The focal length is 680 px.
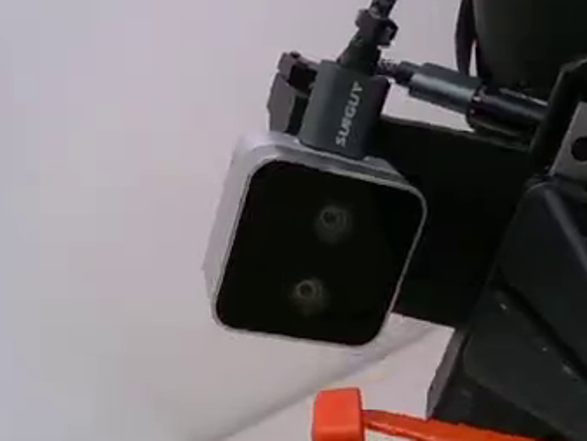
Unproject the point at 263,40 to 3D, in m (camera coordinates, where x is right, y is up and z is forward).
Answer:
(-0.035, 0.220, 0.854)

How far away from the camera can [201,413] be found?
1.00 meters

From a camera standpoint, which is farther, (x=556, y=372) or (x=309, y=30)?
(x=309, y=30)

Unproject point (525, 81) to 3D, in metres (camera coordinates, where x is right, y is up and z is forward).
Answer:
(0.075, 0.045, 0.217)

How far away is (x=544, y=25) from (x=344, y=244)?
0.11 m

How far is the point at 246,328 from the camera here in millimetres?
153

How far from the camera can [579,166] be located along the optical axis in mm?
152

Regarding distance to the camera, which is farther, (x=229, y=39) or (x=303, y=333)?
(x=229, y=39)

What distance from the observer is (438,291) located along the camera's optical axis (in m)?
0.17

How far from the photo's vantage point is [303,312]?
0.15 m

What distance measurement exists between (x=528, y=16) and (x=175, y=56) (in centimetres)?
68.8

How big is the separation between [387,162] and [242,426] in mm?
909

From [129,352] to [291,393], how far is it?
0.779 feet

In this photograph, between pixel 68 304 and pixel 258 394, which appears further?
pixel 258 394

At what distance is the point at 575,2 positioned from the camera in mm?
206

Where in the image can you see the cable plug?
(350,112)

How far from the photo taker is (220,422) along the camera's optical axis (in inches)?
39.63

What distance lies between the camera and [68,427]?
749mm
